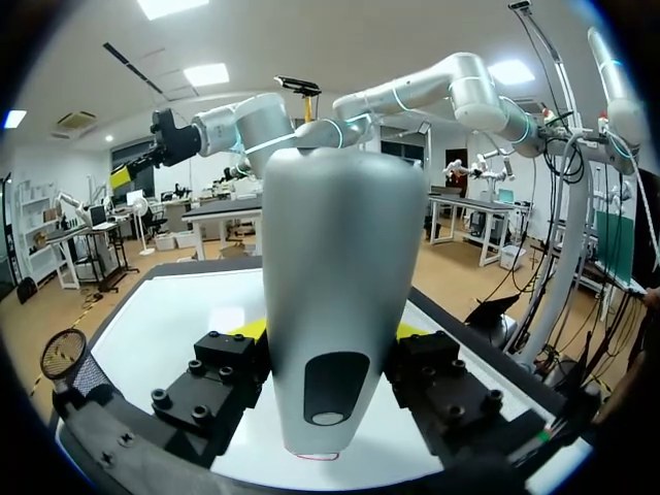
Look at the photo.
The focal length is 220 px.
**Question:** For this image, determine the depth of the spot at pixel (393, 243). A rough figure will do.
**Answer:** Somewhere near 6 centimeters.

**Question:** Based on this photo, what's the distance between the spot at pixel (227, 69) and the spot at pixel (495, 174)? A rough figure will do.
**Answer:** Looks like 431 centimeters.

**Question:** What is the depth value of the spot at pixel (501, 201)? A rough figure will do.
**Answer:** Somewhere near 320 centimeters.

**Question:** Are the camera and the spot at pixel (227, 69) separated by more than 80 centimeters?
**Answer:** yep

